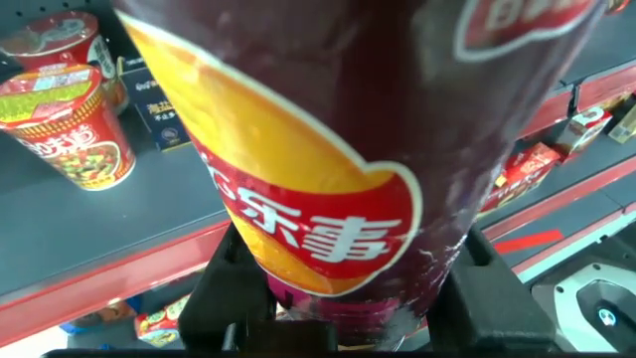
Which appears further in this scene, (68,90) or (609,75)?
(609,75)

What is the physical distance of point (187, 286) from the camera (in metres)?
0.65

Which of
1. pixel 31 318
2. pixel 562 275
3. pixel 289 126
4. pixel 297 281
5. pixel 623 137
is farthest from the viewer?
pixel 623 137

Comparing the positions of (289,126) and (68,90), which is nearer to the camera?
(289,126)

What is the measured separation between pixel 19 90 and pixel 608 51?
0.77 m

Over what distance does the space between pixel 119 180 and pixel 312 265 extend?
350mm

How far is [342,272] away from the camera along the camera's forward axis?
0.06 metres

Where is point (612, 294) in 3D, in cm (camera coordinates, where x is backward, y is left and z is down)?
(-36.0, -33.1, 12.4)

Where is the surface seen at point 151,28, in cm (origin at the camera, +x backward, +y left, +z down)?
(-3.6, 1.9, -1.8)

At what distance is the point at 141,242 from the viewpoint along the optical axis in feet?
0.94

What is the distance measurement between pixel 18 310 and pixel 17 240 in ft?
0.20

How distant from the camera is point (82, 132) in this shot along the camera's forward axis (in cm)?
28.5

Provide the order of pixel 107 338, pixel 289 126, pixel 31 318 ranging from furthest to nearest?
pixel 107 338, pixel 31 318, pixel 289 126

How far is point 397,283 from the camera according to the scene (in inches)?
2.57

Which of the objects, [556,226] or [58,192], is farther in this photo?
[556,226]

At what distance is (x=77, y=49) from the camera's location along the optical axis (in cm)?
34.3

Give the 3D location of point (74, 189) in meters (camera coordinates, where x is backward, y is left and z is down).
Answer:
(-0.330, 0.251, 0.005)

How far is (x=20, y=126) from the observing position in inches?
10.06

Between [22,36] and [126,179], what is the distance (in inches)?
7.64

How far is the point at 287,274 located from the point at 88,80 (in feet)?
1.05

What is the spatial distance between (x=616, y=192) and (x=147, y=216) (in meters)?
1.72

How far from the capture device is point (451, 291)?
77 millimetres

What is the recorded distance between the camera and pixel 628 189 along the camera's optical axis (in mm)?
1329
